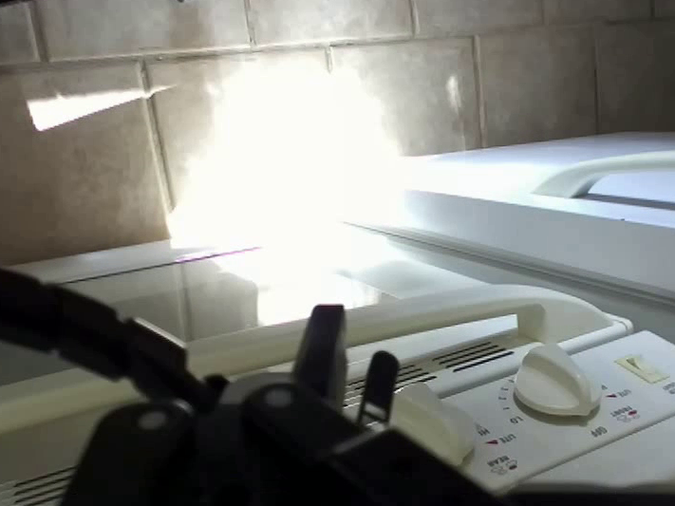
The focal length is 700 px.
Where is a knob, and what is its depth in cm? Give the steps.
Pixel: (554, 388)
Endpoints: (524, 358), (583, 415)
Apparent size = √((583 − 524)² + (415 − 358)²) = 82 px
Real size ≈ 4.8 cm
Distance from the camera = focal length × real size ÷ apparent size = 700 × 4.8 ÷ 82 = 41.0 cm
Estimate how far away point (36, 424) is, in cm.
32.6
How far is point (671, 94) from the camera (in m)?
1.66
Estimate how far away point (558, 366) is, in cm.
39.7
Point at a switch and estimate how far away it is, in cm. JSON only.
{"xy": [635, 365], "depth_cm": 45.1}
